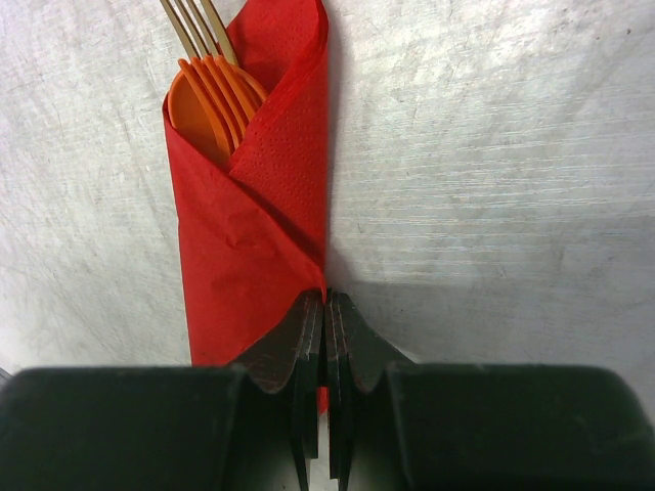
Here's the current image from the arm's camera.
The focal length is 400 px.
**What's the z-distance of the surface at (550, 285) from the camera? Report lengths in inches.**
Depth: 4 inches.

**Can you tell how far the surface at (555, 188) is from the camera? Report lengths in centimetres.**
The camera is 10 centimetres from the surface at (555, 188).

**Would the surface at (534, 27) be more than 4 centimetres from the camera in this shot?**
Yes.

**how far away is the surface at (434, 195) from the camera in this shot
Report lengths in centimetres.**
Maybe 12 centimetres.

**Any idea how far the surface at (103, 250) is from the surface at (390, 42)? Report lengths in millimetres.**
Straight line: 220 millimetres.

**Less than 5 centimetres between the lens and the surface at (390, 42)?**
No.

